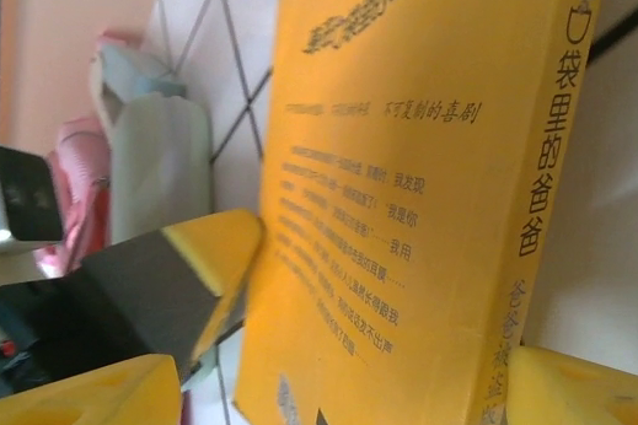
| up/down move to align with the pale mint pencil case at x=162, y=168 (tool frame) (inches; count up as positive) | -1.2 |
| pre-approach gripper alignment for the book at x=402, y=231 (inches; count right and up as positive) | [0.7, 0.4] |
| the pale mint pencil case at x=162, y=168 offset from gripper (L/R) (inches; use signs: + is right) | -3.6 |
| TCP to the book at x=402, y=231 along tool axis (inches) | 1.5 |
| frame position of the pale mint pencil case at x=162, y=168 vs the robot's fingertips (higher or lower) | higher |
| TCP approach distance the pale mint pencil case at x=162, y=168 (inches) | 6.9 |
